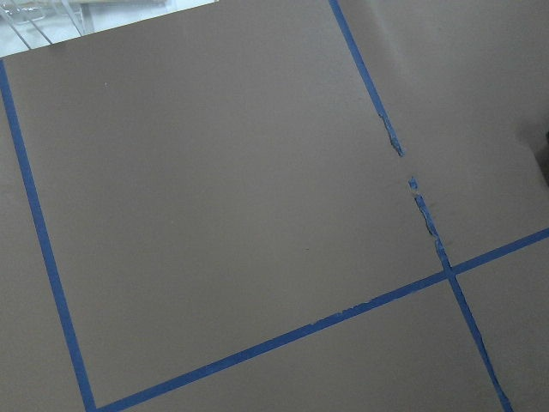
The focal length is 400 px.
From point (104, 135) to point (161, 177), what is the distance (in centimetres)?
8.1

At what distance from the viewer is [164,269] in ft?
1.393

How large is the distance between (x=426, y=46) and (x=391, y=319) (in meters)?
0.342

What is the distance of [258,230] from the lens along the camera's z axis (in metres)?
0.442

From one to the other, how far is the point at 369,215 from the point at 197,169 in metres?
0.202

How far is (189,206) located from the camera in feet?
1.444

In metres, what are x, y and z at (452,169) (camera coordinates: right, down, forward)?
(0.212, -0.047, 0.478)

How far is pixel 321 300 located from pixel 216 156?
7.82 inches

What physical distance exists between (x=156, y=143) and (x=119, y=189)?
0.065m

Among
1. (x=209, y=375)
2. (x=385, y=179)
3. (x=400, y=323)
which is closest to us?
(x=209, y=375)

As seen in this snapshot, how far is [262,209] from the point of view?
1.466 ft

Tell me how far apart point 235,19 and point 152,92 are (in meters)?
0.139

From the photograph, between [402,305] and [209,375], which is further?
[402,305]

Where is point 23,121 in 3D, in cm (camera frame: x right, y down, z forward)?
(-28.0, -9.7, 44.3)

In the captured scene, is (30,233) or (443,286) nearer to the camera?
(30,233)

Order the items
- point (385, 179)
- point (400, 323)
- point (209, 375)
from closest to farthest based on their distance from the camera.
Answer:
point (209, 375), point (400, 323), point (385, 179)

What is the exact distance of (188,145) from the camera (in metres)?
0.454

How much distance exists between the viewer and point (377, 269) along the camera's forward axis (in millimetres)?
445

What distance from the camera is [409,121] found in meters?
0.485

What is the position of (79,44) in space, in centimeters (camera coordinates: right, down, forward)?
(-22.9, -19.2, 46.6)

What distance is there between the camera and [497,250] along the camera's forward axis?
0.463 meters

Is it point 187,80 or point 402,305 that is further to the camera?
point 187,80

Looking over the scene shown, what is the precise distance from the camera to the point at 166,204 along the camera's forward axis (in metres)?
0.438
